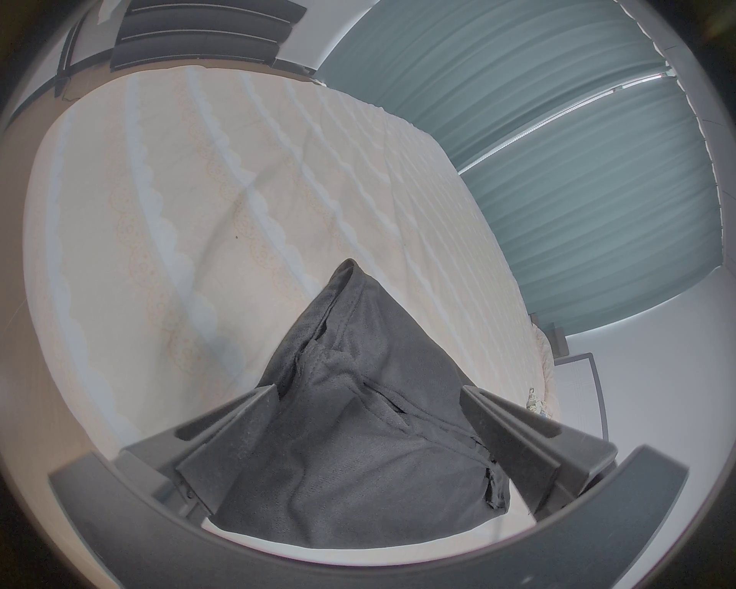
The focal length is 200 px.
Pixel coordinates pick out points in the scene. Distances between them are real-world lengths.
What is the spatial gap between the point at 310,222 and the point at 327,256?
37mm

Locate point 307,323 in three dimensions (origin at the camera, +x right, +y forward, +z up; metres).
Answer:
(-0.042, 0.137, -0.021)

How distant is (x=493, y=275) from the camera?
0.65 m

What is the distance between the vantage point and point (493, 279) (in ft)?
2.08

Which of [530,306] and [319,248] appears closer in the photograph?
[319,248]

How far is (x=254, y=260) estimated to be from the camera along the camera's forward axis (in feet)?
0.43

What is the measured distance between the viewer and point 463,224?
1.878ft

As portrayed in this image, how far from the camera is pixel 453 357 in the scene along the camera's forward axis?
0.886ft

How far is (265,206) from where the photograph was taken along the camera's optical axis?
5.83 inches

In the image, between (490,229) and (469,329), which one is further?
(490,229)

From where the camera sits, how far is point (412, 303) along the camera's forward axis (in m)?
0.24

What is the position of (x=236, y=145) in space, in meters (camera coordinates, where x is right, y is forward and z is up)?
(-0.125, 0.140, 0.142)

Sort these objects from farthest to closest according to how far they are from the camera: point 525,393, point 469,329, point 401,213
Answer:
point 525,393
point 469,329
point 401,213

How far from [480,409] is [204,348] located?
0.14 meters

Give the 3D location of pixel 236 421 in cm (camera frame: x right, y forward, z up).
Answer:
(-4.7, 5.7, -4.6)

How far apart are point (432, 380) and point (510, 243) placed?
165.8 centimetres

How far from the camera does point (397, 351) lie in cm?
17.7

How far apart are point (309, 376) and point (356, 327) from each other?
53 millimetres

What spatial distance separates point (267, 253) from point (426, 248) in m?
0.25

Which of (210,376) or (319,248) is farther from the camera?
(319,248)

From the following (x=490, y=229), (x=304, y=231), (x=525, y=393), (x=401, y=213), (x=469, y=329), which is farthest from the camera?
(x=490, y=229)

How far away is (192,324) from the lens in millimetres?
91

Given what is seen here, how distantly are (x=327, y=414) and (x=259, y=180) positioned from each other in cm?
19.7
